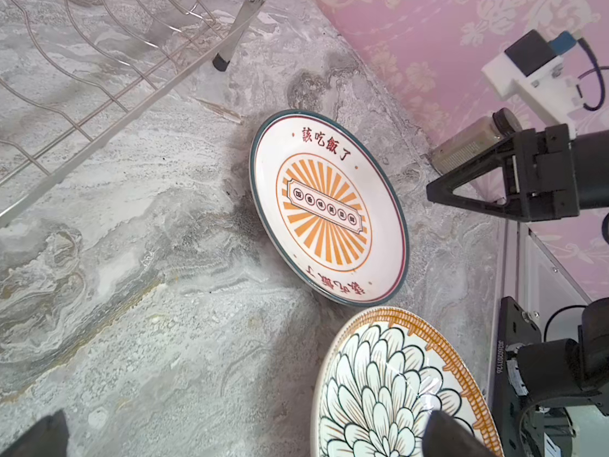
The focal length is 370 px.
pixel column 282, row 274 or pixel column 447, row 230 farther away	Pixel column 447, row 230
pixel column 477, row 169 distance to camera	13.5 inches
camera range to pixel column 203, row 67	14.1 inches
camera depth of pixel column 241, row 136	14.0 inches
